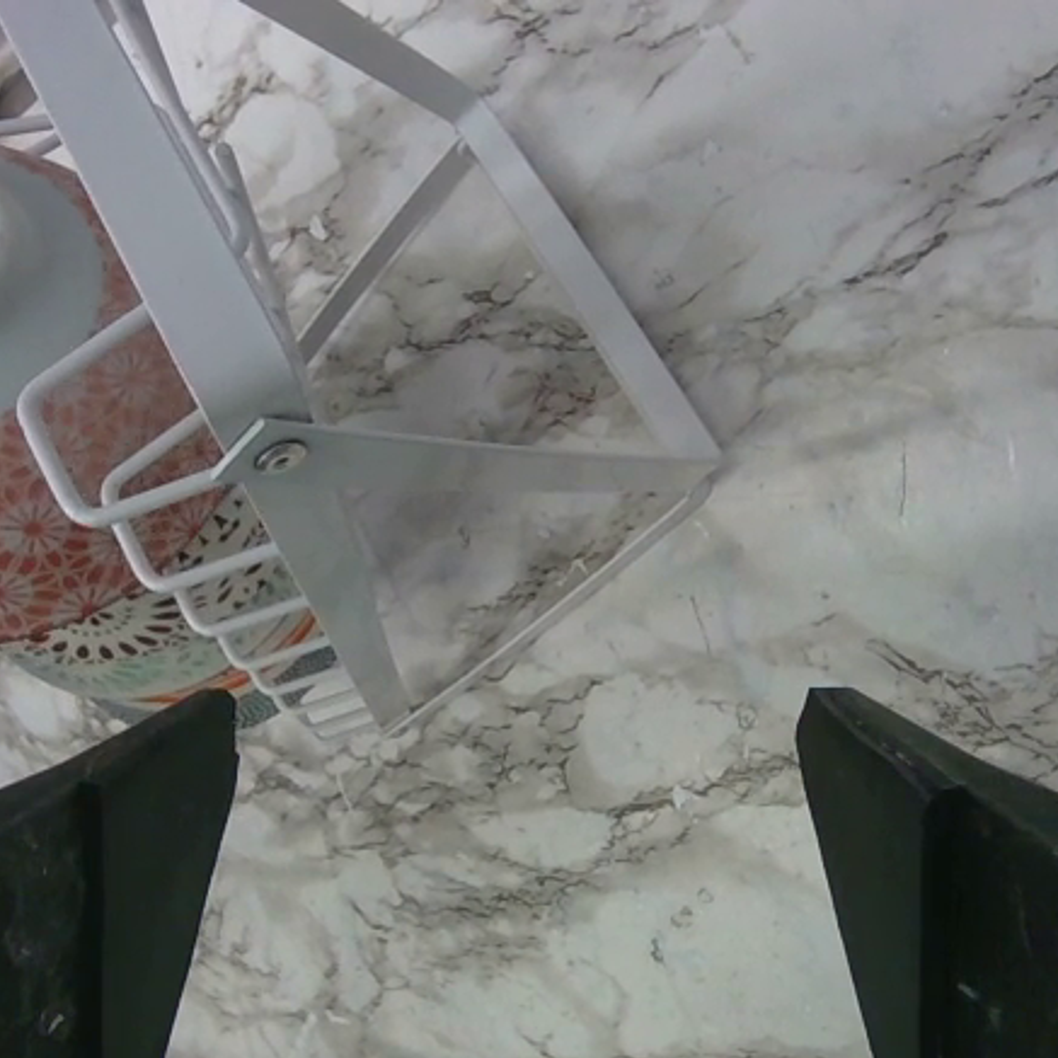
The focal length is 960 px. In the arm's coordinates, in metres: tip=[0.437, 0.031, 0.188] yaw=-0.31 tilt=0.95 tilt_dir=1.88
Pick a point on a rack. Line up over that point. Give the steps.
Rack: at (165, 192)
Going straight down, the gripper lands at: (895, 577)
Gap right in the picture ≈ -0.035 m
Gap up in the picture ≈ 0.075 m
Picture right, in the arm's axes = (cos(yaw), sin(yaw)) = (cos(-0.31), sin(-0.31)) = (0.952, -0.305)
Picture up, in the arm's axes = (-sin(yaw), cos(yaw)) = (0.305, 0.952)
Move = gap right × picture right + gap up × picture up = -0.035 × (0.952, -0.305) + 0.075 × (0.305, 0.952) = (-0.010, 0.082) m
Target = tip + move = (0.437, 0.031) + (-0.010, 0.082) = (0.427, 0.113) m
Distance to move = √((-0.010)² + 0.082²) = 0.083 m
Lined up to begin with (within 0.02 m)? 0.083 ≥ 0.02, so no
